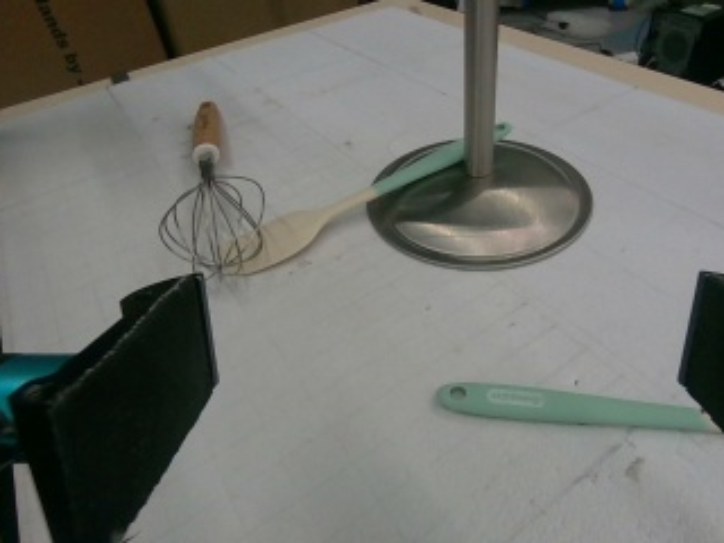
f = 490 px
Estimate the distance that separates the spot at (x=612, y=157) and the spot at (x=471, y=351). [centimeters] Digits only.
20.4
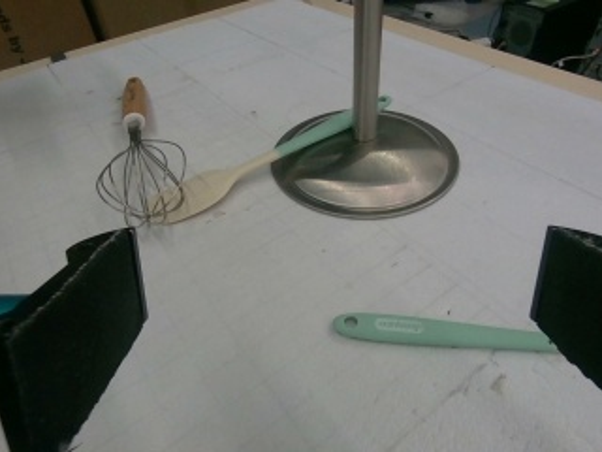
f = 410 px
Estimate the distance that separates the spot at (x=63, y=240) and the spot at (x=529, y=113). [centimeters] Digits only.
39.4
